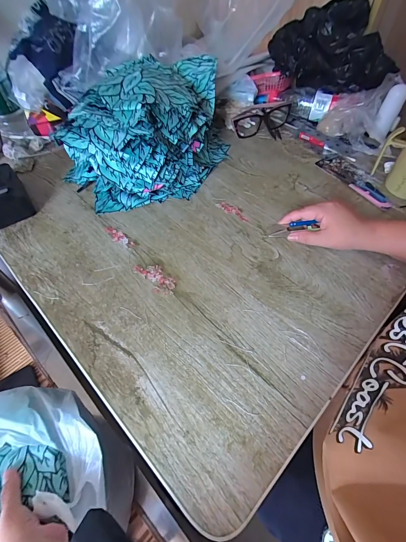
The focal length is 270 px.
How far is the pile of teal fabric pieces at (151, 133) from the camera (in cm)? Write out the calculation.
Edges: (58, 142), (225, 144)
Real size ~ 30.7 cm
Apparent size = sqrt((225 - 58)**2 + (144 - 142)**2) = 167 px
Depth = focal length * real size / apparent size = 270 * 30.7 / 167 = 49.6 cm
